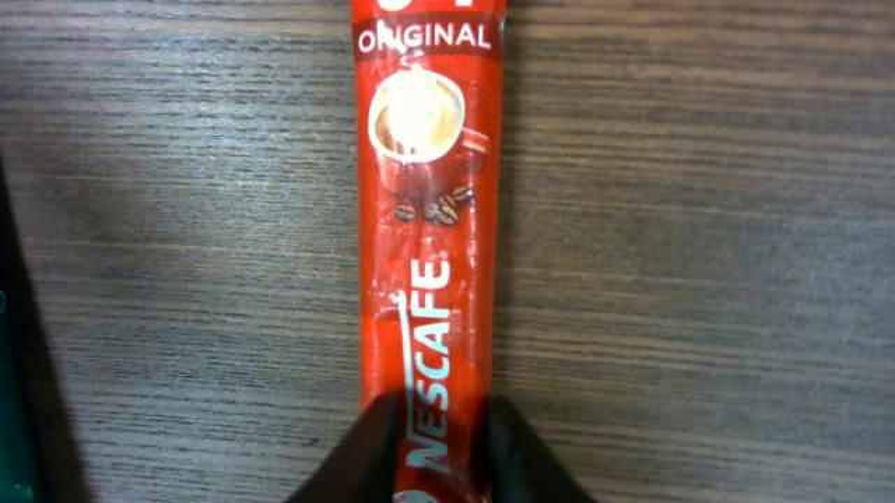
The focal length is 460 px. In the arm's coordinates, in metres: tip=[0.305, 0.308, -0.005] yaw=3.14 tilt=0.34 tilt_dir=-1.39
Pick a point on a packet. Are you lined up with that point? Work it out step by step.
Packet: pixel (427, 41)
Where the gripper would land: (442, 416)
Error right in the image ≈ -0.002 m
Error up in the image ≈ 0.074 m
Image right, in the arm's axes = (cos(yaw), sin(yaw)) = (cos(3.14), sin(3.14)) = (-1.000, 0.002)
Image up, in the arm's axes = (-sin(yaw), cos(yaw)) = (-0.002, -1.000)
Move = error right × image right + error up × image up = -0.002 × (-1.000, 0.002) + 0.074 × (-0.002, -1.000) = (0.002, -0.074) m
New position = tip + move = (0.305, 0.308) + (0.002, -0.074) = (0.307, 0.234) m
Length of the move = √(0.002² + (-0.074)²) = 0.074 m
Lined up (within 0.02 m)? 0.074 ≥ 0.02, so no
